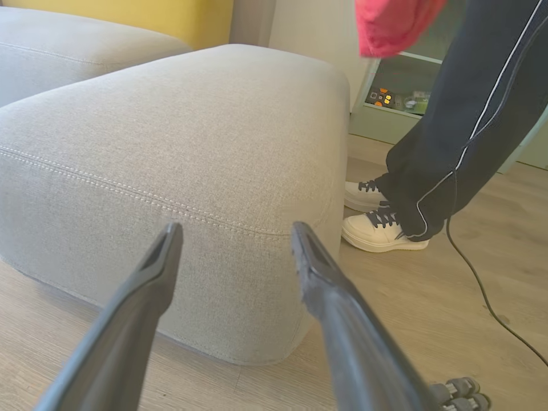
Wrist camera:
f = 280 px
depth from camera for the seat at pixel <166, 131>
Use inches. Return JSON.
=> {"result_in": 14.4}
How far off is point <174, 216> from the seat at pixel <166, 131> in inches? Return JSON.
=> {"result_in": 5.3}
Estimate depth: point <421, 270>. Use inches. Return JSON.
=> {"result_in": 32.0}
closer one? point <144, 74> / point <174, 216>
Return JSON.
=> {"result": "point <174, 216>"}
